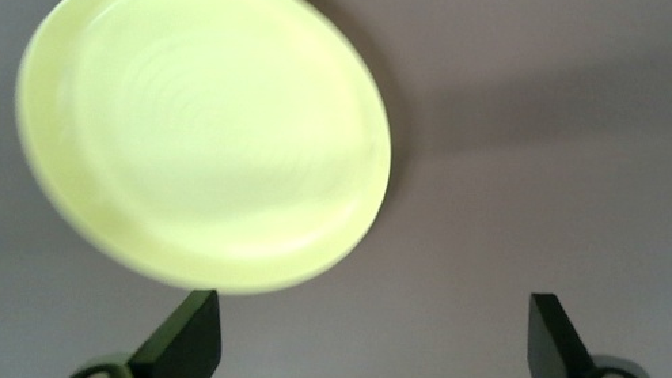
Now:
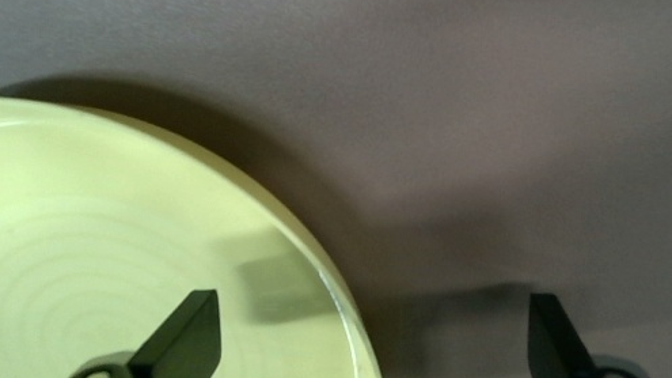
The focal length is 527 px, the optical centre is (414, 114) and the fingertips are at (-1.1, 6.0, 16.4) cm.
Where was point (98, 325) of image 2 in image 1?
[216, 116]
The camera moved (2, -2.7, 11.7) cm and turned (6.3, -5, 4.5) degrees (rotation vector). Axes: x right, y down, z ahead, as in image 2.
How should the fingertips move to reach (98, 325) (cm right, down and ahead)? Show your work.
In image 1: (216, 116)
Lens distortion: small
With the camera's turn undone = (216, 116) rotated by (-6.3, 5, -4.5) degrees = (269, 187)
Parallax in x = 269 - 98 = 171 px
Pixels from centre = 269 - 414 = -145 px
Depth = (focal length * move right - pixels from centre * move ahead) / parallax = (527 * 2 - (-145) * 11.7) / 171 = (1054 - (-1696.5)) / 171 = 2750.5 / 171 = 16.1 cm
Right of the camera ~ -9.8 cm
Down from the camera ~ 6.5 cm
Offset = (right, down, depth) - fingertips = (-9.8, 6.5, 16.1) - (-1.1, 6.0, 16.4) = (-8.7, 0.5, -0.3) cm
Would closing now pinch that exact spot? no
